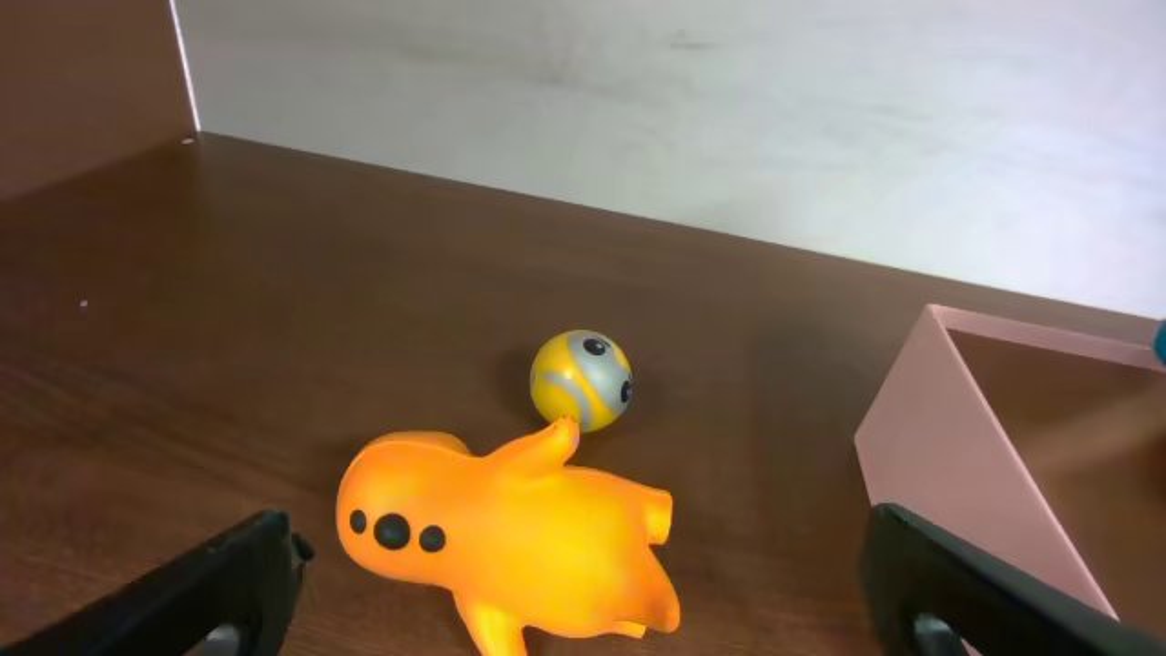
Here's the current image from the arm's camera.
1. If the robot picked up the ball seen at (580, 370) and carried it over to the orange toy animal, would it move up or down in the image?
down
2. Is the ball too wide to fit between the fingers when they open to 30 mm?
Yes.
